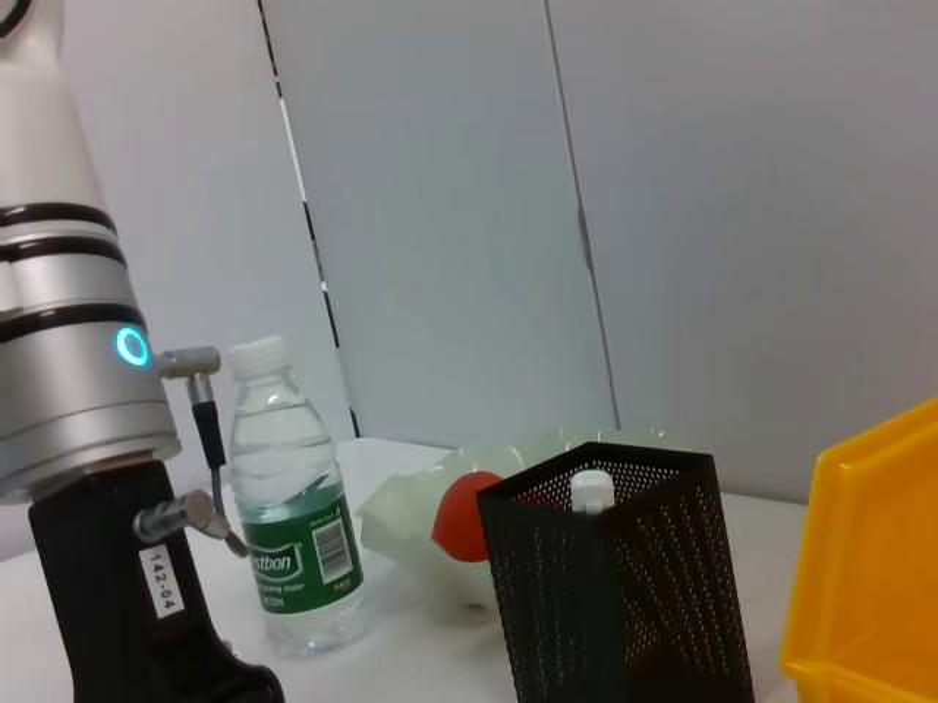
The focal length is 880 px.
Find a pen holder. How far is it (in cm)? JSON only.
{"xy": [620, 604], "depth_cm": 32.8}
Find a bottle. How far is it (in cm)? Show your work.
Location: (287, 486)
Opposite edges: (253, 343), (328, 651)
Apparent size = √((328 − 253)² + (651 − 343)²) = 317 px
Real size ≈ 17.7 cm
Distance = focal length × real size ÷ apparent size = 880 × 17.7 ÷ 317 = 49.1 cm
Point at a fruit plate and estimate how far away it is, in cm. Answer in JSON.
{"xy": [399, 513], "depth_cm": 58.4}
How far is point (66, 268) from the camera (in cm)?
30.0
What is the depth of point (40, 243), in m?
0.297
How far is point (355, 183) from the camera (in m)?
0.907
